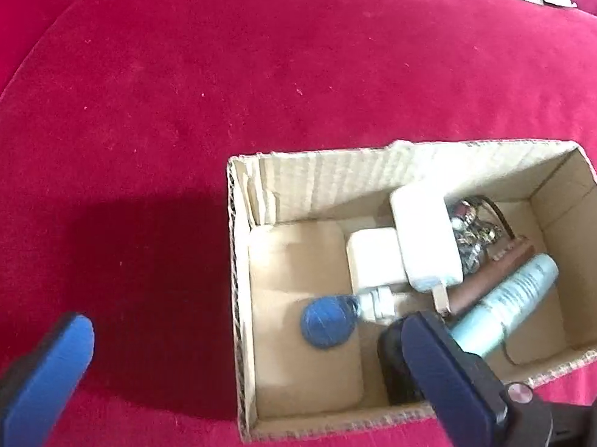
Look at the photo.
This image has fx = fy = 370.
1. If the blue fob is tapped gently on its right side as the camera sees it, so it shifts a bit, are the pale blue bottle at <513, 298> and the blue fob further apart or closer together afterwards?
further apart
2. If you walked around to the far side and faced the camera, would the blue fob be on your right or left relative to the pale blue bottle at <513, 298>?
right
